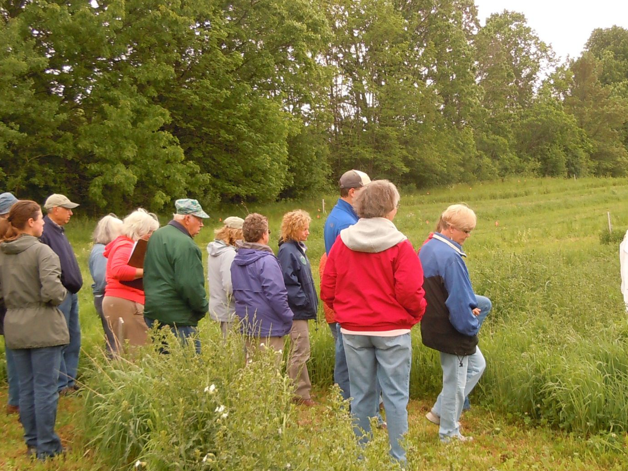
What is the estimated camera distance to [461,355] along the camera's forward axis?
18.6ft

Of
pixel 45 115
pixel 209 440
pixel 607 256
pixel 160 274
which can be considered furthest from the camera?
pixel 45 115

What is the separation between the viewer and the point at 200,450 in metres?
4.34

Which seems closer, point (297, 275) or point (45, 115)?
point (297, 275)

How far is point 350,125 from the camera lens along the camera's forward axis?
147 feet

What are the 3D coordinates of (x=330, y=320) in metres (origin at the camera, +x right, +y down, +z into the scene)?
(0.17, 0.82, 6.59)

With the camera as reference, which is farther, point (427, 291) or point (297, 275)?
point (297, 275)

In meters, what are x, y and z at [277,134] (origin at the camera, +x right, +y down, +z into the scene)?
(-1.41, -3.99, 28.20)

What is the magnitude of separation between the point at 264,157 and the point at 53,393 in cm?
2272

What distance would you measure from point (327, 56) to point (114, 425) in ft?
136

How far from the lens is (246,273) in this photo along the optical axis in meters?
6.66

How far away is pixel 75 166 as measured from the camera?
82.1 ft

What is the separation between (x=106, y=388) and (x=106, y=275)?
187 centimetres

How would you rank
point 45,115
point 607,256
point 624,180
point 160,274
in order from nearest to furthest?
point 160,274
point 607,256
point 45,115
point 624,180

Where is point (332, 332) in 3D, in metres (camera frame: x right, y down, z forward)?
(0.21, 1.03, 7.29)

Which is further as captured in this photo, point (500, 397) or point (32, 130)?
point (32, 130)

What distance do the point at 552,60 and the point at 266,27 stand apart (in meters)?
39.4

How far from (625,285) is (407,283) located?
4.06 m

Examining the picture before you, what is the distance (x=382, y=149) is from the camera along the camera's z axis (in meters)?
43.8

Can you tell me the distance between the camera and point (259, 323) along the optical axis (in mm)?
6577

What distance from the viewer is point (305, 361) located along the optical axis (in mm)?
7169

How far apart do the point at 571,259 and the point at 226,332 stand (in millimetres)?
10784

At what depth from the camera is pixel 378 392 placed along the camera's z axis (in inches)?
208
